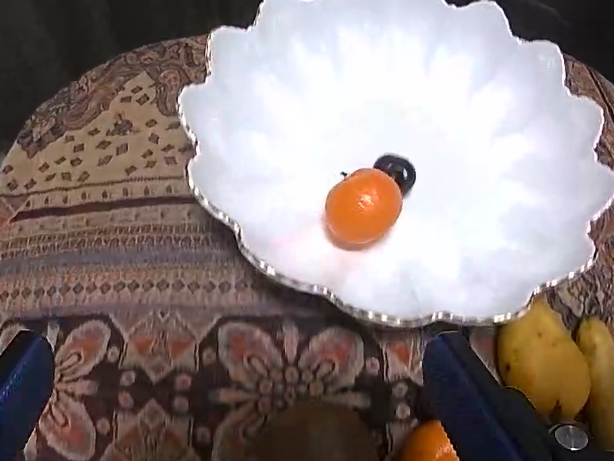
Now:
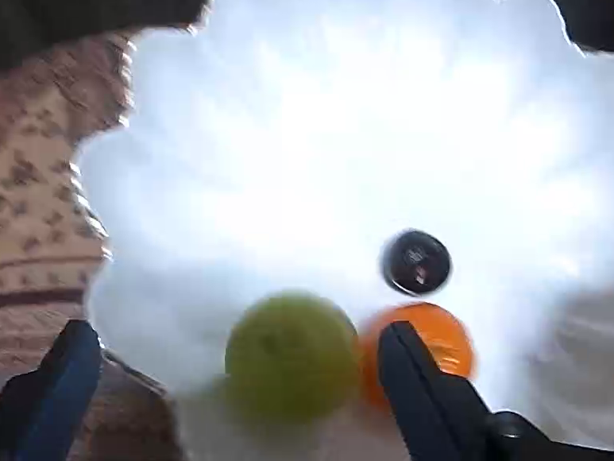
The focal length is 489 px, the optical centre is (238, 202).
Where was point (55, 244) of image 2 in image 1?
[149, 169]
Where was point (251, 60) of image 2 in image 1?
[287, 50]
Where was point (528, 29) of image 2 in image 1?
[482, 29]
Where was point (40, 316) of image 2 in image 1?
[137, 214]
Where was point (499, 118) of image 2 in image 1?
[461, 92]
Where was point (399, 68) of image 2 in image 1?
[389, 59]
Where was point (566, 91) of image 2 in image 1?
[510, 70]
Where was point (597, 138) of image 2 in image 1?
[533, 101]
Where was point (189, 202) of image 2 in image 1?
[246, 134]
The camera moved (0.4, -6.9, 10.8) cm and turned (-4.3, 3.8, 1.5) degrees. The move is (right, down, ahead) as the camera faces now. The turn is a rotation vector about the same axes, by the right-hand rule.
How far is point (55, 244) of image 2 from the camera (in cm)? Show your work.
Same point in image 1: (149, 169)
Lens distortion: too large to triangulate
Depth ≈ 23.5 cm
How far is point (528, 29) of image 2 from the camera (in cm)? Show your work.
Same point in image 1: (482, 29)
Lens distortion: too large to triangulate
Depth ≈ 22.5 cm
